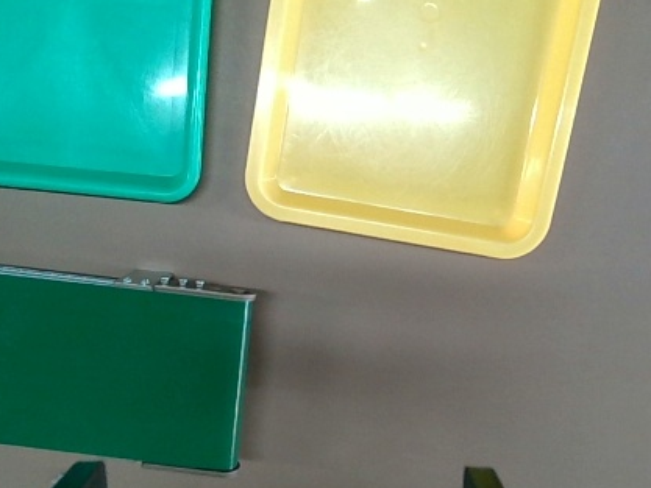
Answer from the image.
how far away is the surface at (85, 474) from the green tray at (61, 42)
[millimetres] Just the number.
492
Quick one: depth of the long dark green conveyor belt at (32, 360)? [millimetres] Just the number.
499
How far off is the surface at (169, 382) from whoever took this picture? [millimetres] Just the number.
500
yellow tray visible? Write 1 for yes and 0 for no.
1
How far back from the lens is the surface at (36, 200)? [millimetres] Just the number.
555
